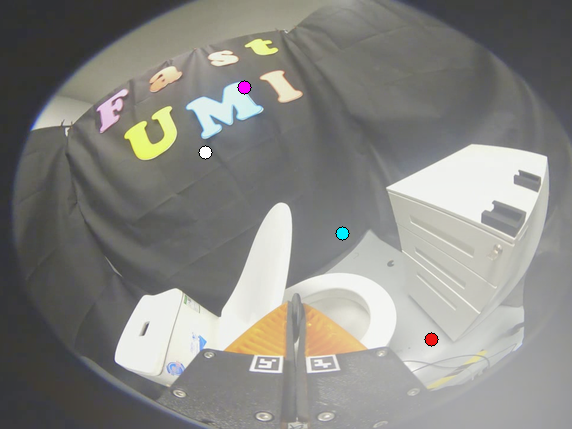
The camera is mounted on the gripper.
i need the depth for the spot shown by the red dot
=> 39.0 cm.
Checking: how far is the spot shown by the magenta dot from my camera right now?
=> 90.2 cm.
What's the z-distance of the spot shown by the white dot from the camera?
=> 90.8 cm.
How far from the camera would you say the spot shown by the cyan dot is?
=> 121.9 cm.
